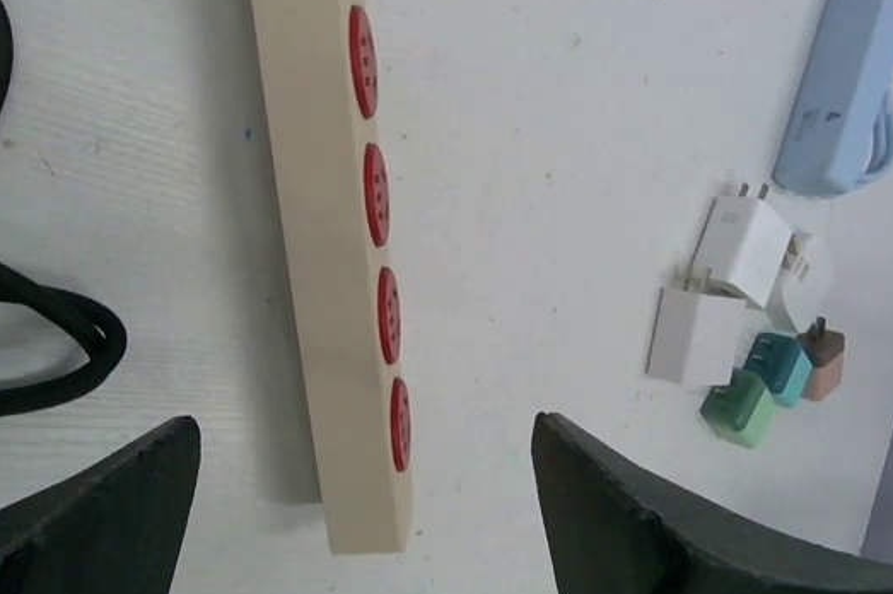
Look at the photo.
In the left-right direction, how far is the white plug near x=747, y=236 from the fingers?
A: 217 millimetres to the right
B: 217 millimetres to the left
A
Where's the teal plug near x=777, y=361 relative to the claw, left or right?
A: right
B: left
A
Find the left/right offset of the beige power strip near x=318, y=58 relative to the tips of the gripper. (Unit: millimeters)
18 millimetres to the left
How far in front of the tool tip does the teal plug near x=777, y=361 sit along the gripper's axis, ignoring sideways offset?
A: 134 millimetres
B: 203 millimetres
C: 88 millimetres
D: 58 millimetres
B
